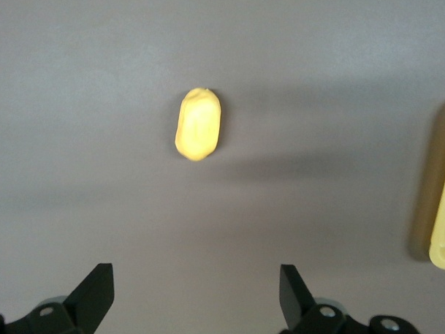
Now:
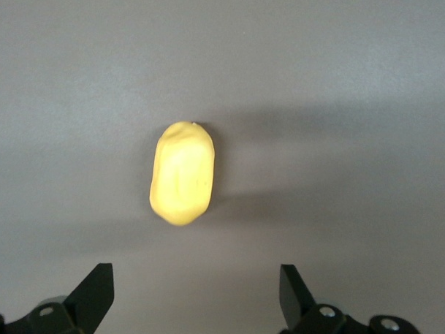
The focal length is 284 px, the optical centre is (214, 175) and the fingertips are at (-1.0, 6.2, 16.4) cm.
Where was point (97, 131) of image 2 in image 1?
[137, 94]
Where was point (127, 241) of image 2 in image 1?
[157, 173]
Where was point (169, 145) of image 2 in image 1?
[191, 103]
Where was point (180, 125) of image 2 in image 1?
[197, 90]
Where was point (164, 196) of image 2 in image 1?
[185, 139]
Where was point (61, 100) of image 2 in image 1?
[112, 71]
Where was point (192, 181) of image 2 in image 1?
[207, 130]
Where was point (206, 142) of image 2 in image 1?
[215, 102]
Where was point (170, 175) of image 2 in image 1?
[191, 125]
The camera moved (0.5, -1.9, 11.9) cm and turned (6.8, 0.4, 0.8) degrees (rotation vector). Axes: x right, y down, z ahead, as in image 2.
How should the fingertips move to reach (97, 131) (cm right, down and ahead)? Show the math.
Same point in image 1: (137, 94)
Lens distortion: small
With the camera's turn undone = (137, 94) rotated by (-6.8, -0.4, -0.8) degrees = (136, 130)
Parallax in x = 136 − 97 = 39 px
Pixels from centre = 136 − 214 = -78 px
Depth = (focal length × move right − pixels from centre × move ahead) / parallax = (284 × 0.5 − (-78) × 11.9) / 39 = (142 − (-928.2)) / 39 = 1070.2 / 39 = 27.4 cm
Right of the camera = (x − centre x) × depth / focal length = (97 − 214) × 27.4 / 284 = -11.3 cm
Down from the camera = (y − centre y) × depth / focal length = (131 − 175) × 27.4 / 284 = -4.2 cm
Offset = (right, down, depth) − fingertips = (-11.3, -4.2, 27.4) − (-1.0, 6.2, 16.4) = (-10.3, -10.4, 11.0) cm
Would the fingertips close on that exact spot? no
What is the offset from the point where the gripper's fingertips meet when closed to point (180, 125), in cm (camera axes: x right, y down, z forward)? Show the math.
Same point in image 1: (197, 90)
Lens distortion: small
With the camera's turn undone = (197, 90) rotated by (-6.8, -0.4, -0.8) degrees = (195, 126)
Parallax in x = 195 − 180 = 15 px
Pixels from centre = 195 − 214 = -19 px
Depth = (focal length × move right − pixels from centre × move ahead) / parallax = (284 × 0.5 − (-19) × 11.9) / 15 = (142 − (-226.1)) / 15 = 368.1 / 15 = 24.5 cm
Right of the camera = (x − centre x) × depth / focal length = (180 − 214) × 24.5 / 284 = -2.9 cm
Down from the camera = (y − centre y) × depth / focal length = (125 − 175) × 24.5 / 284 = -4.3 cm
Offset = (right, down, depth) − fingertips = (-2.9, -4.3, 24.5) − (-1.0, 6.2, 16.4) = (-1.9, -10.5, 8.1) cm
Would the fingertips close on that exact spot? no
